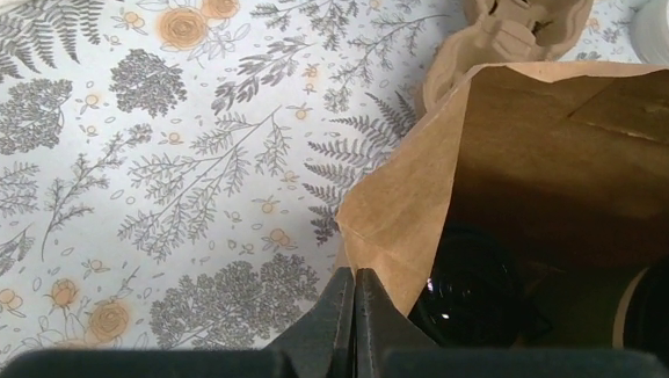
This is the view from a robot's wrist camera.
Check if the spot at pixel (305, 206) is closer to camera than the spot at pixel (546, 212).
Answer:
no
In this picture, how far from the camera is the spot at pixel (6, 309)? Roughly is fine.
Answer:
Roughly 38 cm from the viewpoint.
How far away from the viewer does the spot at pixel (257, 137) sit? Roughly is fine.
Answer:
I'd say 43 cm.
what is distance of the spot at pixel (106, 183) to the camera
Roughly is fine.
Answer:
I'd estimate 41 cm.
Given 50 cm, is the spot at pixel (121, 303) nearer the camera than that?
Answer:
yes
If you stretched a string from the spot at pixel (182, 325) straight to the spot at pixel (546, 212), how long would it be? Roughly is fine.
Answer:
roughly 28 cm
So is the spot at pixel (182, 325) further from the camera than 20 cm, would you say?
Answer:
yes
